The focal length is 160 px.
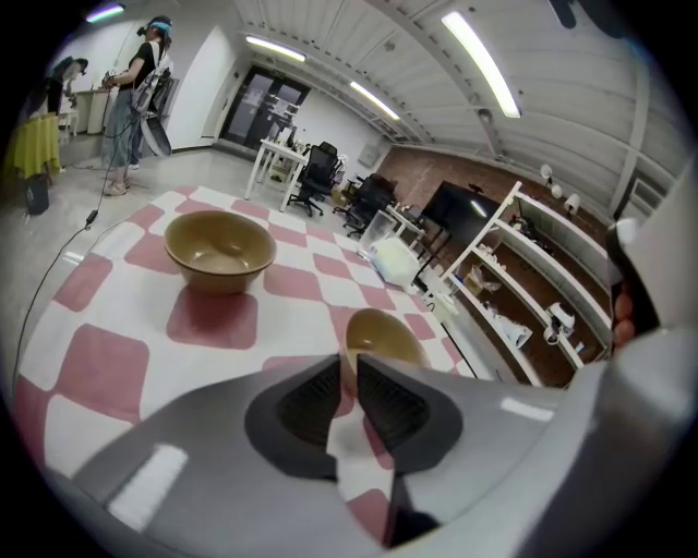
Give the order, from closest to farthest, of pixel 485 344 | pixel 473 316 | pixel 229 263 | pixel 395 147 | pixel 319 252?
pixel 229 263, pixel 319 252, pixel 485 344, pixel 473 316, pixel 395 147

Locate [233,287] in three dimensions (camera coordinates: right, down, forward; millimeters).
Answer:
(-112, 9, 135)

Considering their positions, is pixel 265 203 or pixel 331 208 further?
pixel 331 208

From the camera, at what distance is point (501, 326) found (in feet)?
4.285

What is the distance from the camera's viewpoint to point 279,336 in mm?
155

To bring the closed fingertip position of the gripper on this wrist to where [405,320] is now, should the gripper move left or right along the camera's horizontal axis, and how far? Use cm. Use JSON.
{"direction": "right", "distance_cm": 9.8}

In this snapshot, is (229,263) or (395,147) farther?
(395,147)

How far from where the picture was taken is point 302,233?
35.8 cm

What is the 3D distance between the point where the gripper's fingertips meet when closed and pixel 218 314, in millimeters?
140

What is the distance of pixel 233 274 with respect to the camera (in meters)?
0.118

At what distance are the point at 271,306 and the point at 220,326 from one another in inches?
2.32

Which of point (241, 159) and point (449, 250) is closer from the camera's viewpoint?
point (449, 250)

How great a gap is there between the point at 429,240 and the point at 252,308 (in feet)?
10.509

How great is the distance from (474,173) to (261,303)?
3.717 metres

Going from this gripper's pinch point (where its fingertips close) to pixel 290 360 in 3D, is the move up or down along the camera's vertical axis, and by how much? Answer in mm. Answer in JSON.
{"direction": "down", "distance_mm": 26}

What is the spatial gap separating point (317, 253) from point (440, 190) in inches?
115.50

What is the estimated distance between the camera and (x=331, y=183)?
277.9cm

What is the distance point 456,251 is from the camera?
2.422 m

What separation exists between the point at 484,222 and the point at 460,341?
1.551m

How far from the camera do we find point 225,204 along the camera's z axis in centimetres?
27.0

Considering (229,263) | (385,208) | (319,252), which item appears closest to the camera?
(229,263)

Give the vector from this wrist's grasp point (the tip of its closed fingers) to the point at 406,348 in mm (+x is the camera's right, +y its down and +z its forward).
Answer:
(59, 35, 79)

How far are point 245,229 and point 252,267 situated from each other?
51 millimetres

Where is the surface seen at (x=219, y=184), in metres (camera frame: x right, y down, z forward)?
(-1.792, -1.259, 1.682)

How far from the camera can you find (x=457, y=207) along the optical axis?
209.8cm

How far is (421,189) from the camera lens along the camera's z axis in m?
3.306

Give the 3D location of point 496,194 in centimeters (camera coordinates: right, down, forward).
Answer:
(232.8, -134.4, 196.6)
